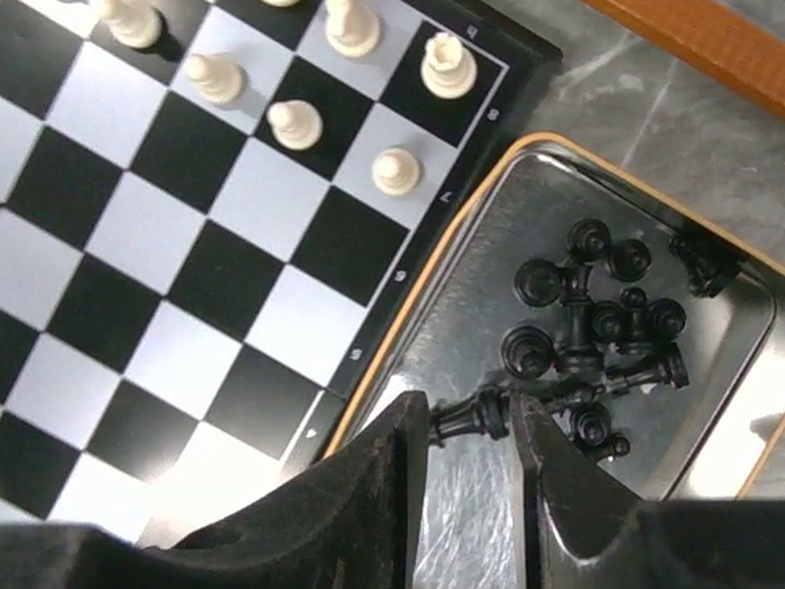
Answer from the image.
Figure out the distance from the fingertips to the shiny metal tray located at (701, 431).
A. 9 cm
B. 14 cm
C. 22 cm
=> B.
